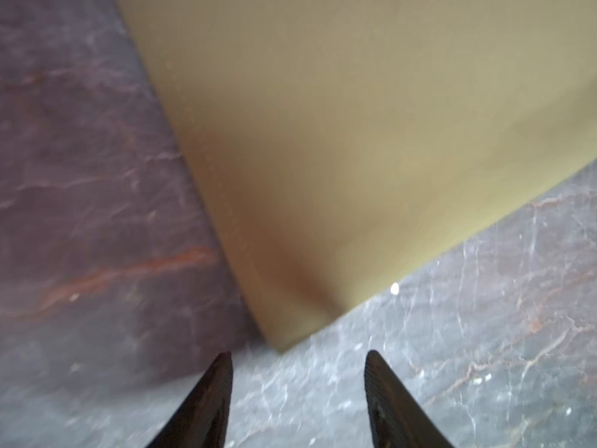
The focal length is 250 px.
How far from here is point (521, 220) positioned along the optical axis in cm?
12.6

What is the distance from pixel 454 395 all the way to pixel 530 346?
0.057 metres

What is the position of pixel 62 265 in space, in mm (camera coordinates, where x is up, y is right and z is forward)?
(-12, -74, 79)

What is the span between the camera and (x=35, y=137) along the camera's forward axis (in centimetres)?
7.0

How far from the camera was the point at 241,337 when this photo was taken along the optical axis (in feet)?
0.332

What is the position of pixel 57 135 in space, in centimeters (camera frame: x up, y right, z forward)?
(2.3, -6.8, 7.1)

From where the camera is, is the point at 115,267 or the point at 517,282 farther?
the point at 517,282

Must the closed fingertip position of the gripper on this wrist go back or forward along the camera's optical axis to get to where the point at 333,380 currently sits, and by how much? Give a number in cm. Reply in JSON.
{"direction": "forward", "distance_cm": 2.4}

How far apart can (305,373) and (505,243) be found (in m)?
0.116

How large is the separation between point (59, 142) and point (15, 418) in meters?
0.090

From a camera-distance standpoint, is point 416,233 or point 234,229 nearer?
point 234,229

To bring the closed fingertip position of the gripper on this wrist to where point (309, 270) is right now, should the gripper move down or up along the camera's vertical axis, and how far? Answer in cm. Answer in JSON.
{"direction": "up", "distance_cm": 3.2}

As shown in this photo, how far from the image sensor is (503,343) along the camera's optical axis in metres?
0.147

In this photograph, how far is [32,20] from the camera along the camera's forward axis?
64mm

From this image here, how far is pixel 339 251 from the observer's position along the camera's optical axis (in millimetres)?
104

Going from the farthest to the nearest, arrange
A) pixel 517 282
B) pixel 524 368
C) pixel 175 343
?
pixel 524 368 → pixel 517 282 → pixel 175 343

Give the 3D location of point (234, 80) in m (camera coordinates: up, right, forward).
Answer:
(0.042, -0.020, 0.079)

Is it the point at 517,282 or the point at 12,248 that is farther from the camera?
the point at 517,282

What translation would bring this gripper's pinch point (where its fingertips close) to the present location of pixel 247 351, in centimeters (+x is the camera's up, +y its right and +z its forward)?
(0.1, -2.1, 0.8)

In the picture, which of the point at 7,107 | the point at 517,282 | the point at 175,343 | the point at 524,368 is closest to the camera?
the point at 7,107

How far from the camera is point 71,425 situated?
0.302ft

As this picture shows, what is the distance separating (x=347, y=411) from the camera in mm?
127

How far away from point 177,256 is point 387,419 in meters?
0.082

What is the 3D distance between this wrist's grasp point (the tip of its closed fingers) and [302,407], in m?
0.038

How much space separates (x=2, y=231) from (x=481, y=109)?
17.1 cm

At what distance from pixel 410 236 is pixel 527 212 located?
0.068m

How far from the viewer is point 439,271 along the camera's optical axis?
0.394 ft
